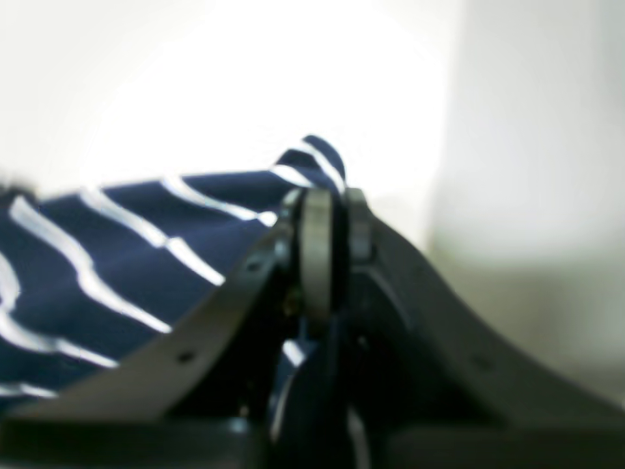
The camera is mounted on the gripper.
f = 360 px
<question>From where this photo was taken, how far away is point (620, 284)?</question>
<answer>23.0 cm</answer>
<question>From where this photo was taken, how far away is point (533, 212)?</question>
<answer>24.0 cm</answer>
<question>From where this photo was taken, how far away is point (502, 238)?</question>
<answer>24.0 cm</answer>
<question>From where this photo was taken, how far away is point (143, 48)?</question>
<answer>27.7 cm</answer>
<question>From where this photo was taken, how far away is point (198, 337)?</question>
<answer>6.5 cm</answer>
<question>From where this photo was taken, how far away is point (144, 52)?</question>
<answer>27.7 cm</answer>
